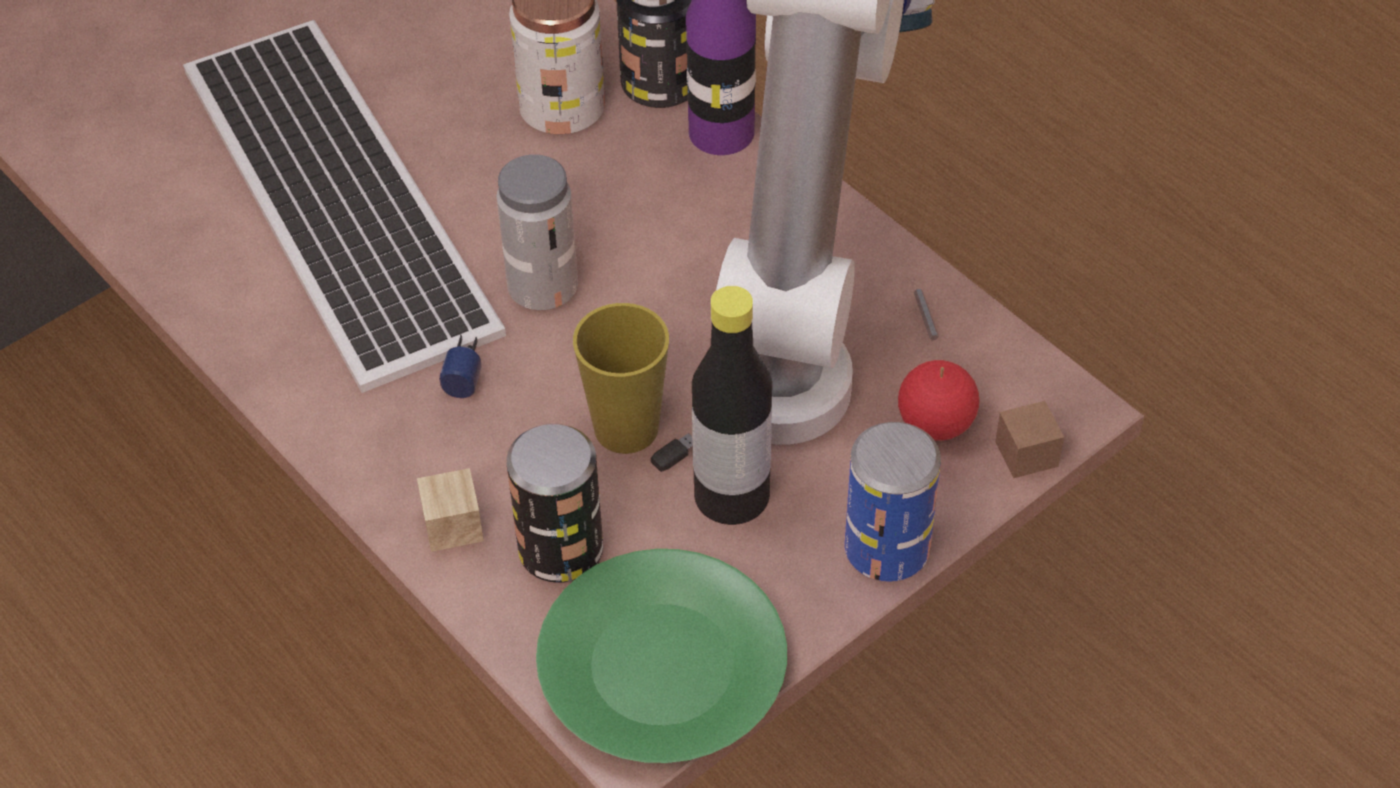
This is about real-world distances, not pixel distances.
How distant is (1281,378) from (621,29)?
1.168 meters

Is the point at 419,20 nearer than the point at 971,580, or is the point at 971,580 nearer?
the point at 419,20

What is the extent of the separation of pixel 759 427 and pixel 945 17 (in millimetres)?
1680

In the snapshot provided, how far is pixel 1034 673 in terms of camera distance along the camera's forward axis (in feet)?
8.166

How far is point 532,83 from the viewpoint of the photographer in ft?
6.378

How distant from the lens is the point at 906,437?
1.616m

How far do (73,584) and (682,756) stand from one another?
4.083ft

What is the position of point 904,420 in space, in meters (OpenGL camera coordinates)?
(0.163, -0.021, -1.752)

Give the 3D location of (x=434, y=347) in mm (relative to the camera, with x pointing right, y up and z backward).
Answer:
(-219, 38, -1817)

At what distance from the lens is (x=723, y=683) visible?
1.623 m

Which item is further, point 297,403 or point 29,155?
point 29,155

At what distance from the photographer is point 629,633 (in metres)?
1.651

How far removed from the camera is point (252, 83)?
6.619 feet

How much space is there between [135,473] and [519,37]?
3.346ft

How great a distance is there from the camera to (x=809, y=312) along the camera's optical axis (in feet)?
5.472

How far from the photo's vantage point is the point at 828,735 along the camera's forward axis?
2.442 metres

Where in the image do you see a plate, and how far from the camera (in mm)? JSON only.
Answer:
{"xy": [661, 655], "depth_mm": 1639}

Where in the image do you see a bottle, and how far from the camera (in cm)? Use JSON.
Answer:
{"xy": [731, 416], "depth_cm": 161.1}
